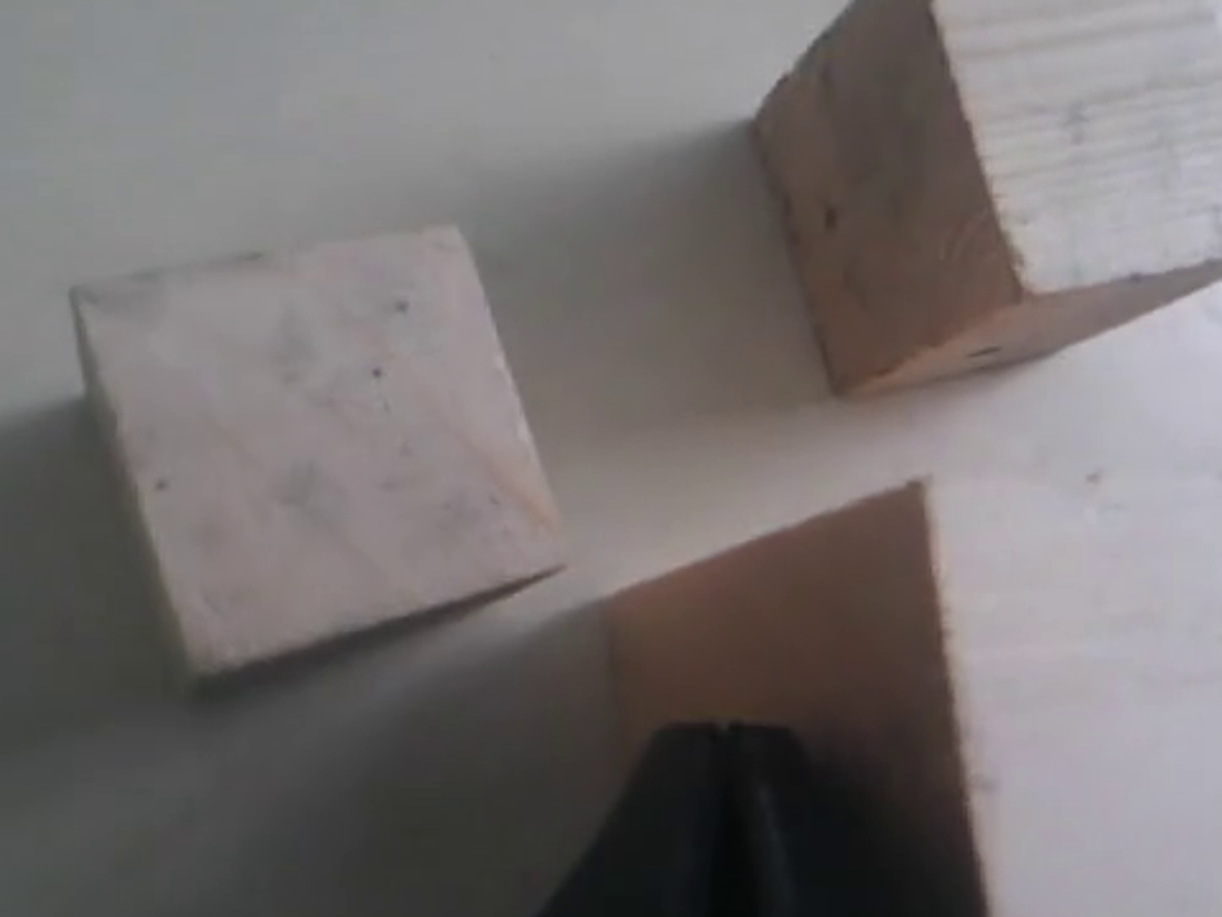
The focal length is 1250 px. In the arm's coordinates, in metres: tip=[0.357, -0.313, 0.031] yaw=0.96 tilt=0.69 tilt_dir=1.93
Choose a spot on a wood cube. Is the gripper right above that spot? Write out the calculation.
Wood cube: pixel (1011, 149)
Going straight down, the gripper lands at: (738, 819)
Offset right in the picture ≈ 0.041 m
Offset up in the picture ≈ 0.080 m
Picture right, in the arm's axes = (cos(yaw), sin(yaw)) = (cos(0.96), sin(0.96)) = (0.574, 0.819)
Picture up, in the arm's axes = (-sin(yaw), cos(yaw)) = (-0.819, 0.574)
Move = offset right * picture right + offset up * picture up = 0.041 * (0.574, 0.819) + 0.080 * (-0.819, 0.574) = (-0.042, 0.079) m
Goal = tip + move = (0.357, -0.313) + (-0.042, 0.079) = (0.315, -0.234) m
Length of the move = sqrt((-0.042)^2 + 0.079^2) = 0.089 m
Lined up (within 0.02 m)? 0.089 >= 0.02, so no
